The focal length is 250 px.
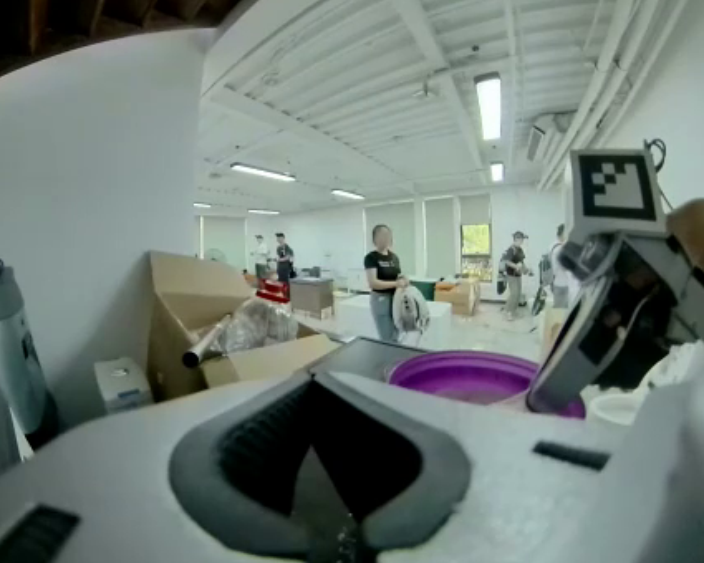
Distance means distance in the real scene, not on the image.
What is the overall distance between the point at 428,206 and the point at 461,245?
1.03m

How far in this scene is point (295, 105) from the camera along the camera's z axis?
2066 millimetres

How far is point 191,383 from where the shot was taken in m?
0.57

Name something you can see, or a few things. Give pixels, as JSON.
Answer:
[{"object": "tub", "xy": [482, 378]}]

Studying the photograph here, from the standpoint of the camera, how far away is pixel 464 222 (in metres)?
4.79

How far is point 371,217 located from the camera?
506.7 cm

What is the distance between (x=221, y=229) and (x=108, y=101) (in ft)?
14.05

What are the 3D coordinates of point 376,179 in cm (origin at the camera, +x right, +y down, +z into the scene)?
(49.8, -188.4, 442.6)

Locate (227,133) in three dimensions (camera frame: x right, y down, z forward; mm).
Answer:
(-1463, -1777, 2430)

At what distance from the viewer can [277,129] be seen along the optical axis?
7.656ft

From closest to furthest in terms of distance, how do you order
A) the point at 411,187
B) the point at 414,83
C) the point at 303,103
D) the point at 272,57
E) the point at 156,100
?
1. the point at 156,100
2. the point at 272,57
3. the point at 414,83
4. the point at 303,103
5. the point at 411,187

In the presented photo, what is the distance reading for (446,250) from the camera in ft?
15.99

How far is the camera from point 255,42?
0.97 metres

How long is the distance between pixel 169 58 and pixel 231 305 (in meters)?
1.41

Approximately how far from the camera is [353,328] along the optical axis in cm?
349.7

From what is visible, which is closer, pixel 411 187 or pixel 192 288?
pixel 192 288

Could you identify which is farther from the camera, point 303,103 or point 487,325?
point 487,325

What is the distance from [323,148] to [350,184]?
1469 mm
